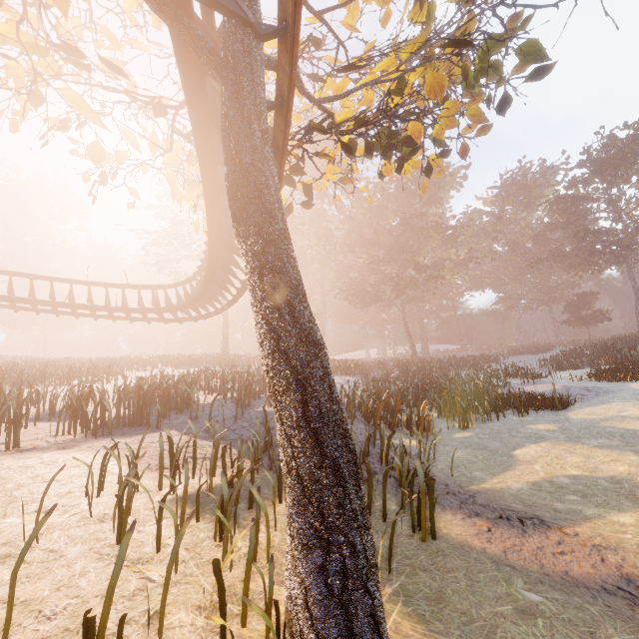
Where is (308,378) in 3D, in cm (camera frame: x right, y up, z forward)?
(-10, -54, 289)

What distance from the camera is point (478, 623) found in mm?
3152

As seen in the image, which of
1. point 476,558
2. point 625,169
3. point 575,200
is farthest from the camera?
point 575,200

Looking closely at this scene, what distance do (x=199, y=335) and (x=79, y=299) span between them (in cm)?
1977

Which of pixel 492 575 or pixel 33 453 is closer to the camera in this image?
pixel 492 575

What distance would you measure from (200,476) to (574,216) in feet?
202

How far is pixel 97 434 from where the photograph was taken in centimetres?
848

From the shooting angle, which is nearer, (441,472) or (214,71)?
(214,71)

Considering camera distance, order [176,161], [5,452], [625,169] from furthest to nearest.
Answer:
1. [625,169]
2. [176,161]
3. [5,452]

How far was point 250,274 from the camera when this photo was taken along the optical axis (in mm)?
3248

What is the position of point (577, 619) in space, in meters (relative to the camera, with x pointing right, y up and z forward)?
(2.58, -3.00, 3.19)

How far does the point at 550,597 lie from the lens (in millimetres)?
3477

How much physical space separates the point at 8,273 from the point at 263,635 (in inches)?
848

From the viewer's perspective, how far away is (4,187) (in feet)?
151

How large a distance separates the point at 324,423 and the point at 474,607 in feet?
8.86

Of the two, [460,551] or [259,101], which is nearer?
[259,101]

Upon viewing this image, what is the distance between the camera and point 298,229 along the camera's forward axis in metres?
37.3

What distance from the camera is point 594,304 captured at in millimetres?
48000

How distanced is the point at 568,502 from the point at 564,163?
2902 inches

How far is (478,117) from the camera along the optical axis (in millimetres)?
9125

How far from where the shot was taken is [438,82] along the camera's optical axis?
6.77 meters

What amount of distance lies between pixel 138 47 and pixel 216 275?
6.64 meters

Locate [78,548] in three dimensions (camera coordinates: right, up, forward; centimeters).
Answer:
(-307, -292, 407)
